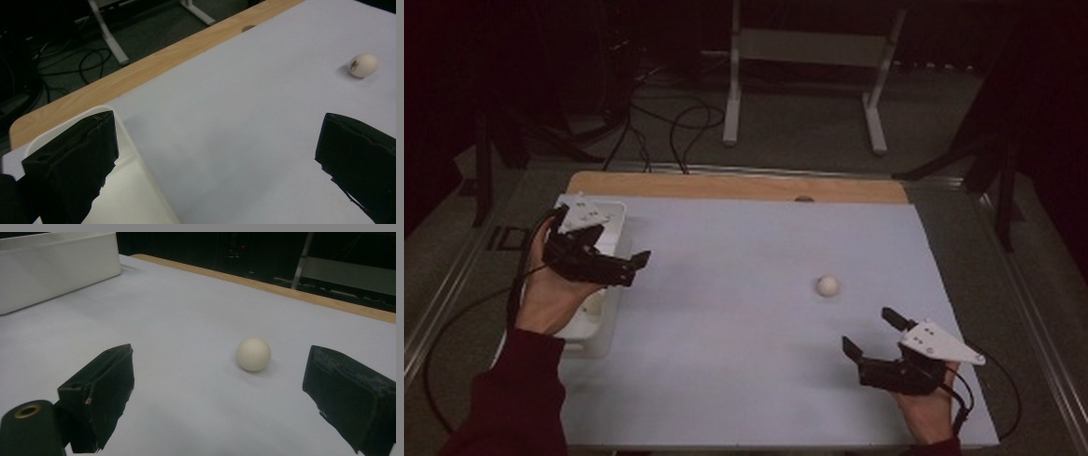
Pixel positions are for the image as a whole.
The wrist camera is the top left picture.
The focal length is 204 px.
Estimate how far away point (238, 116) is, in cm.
32.7
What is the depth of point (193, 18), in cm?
171.2
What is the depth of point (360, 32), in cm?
42.8
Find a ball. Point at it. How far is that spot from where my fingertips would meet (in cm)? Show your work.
Where the fingertips would meet: pixel (215, 125), depth ≈ 11.4 cm
Ball: pixel (363, 65), depth ≈ 32.9 cm
Ahead = object depth - fingertip depth = 32.9 - 11.4 = 21.5 cm
Right of the fingertips ≈ 26.2 cm
Down from the fingertips ≈ -8.4 cm
Total distance = sqrt(ahead^2 + right^2 + down^2) = sqrt(21.5^2 + 26.2^2 + (-8.4)^2) = 34.9 cm
